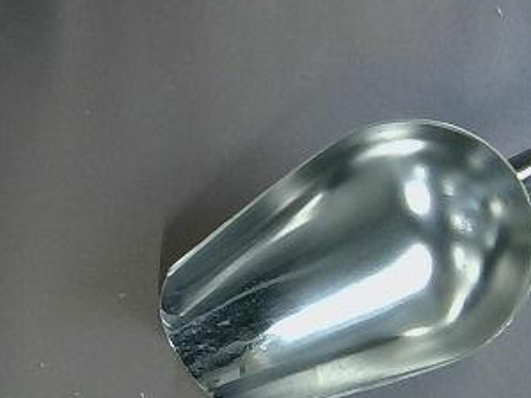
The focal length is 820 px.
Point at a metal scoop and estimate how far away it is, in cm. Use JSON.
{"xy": [357, 269], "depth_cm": 35.6}
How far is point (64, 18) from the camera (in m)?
0.375
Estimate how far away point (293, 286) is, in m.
0.356
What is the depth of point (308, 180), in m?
0.348
